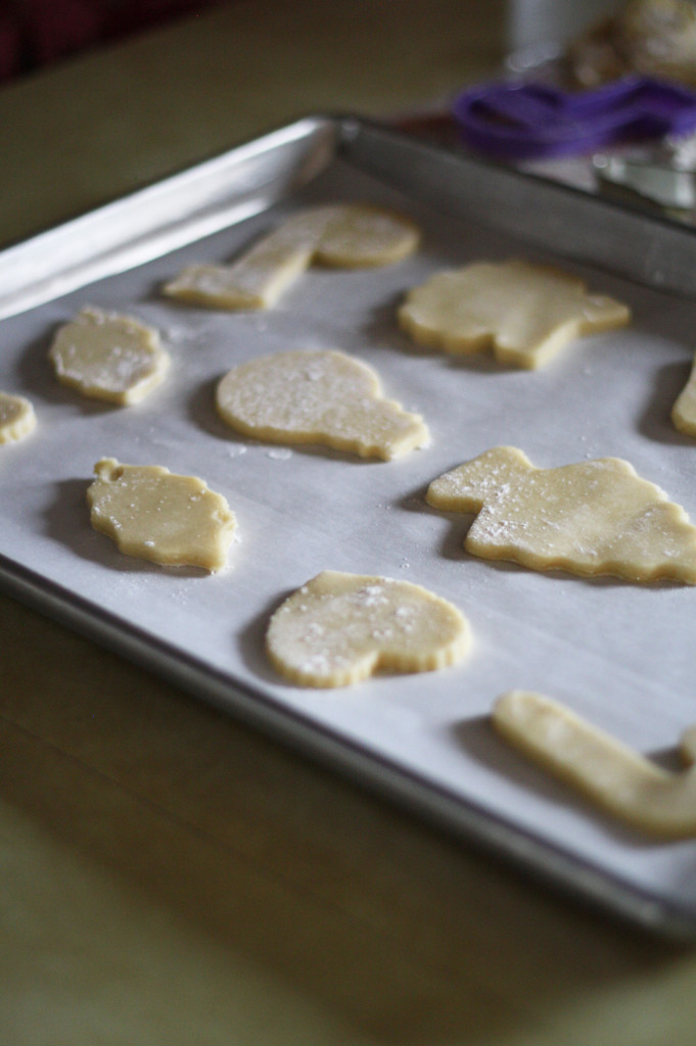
* **the cut out cookie dough shape @ column 297, row 254 span (centimetres):** 10
